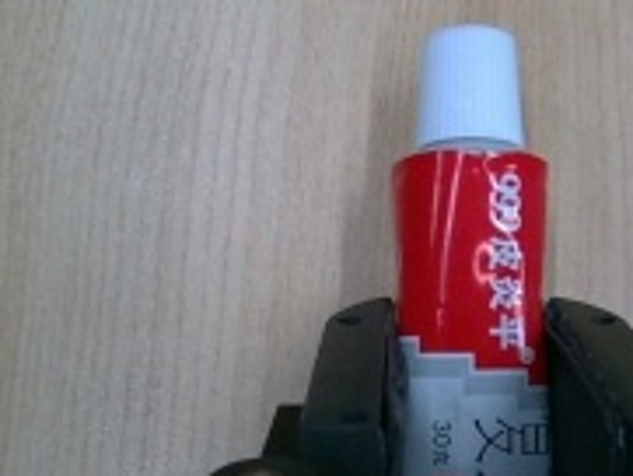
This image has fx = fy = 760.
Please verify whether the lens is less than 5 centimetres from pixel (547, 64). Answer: no
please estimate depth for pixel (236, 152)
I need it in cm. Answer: 12.0 centimetres
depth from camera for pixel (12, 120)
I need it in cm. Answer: 12.4 centimetres
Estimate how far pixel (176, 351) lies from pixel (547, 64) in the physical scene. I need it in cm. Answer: 7.2 centimetres
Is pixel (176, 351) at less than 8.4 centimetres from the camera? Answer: no
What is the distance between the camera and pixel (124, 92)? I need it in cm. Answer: 12.3 centimetres
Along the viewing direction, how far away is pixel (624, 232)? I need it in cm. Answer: 11.2 centimetres
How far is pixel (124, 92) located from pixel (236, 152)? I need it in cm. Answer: 2.0 centimetres
